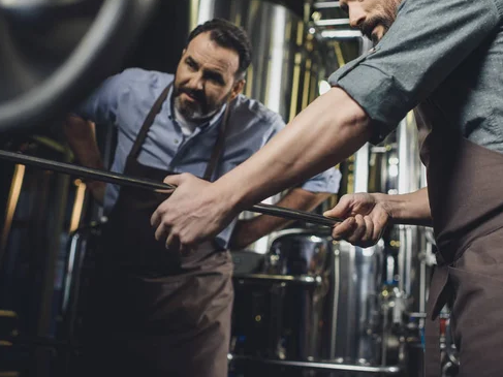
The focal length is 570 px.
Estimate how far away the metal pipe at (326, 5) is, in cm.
423.8
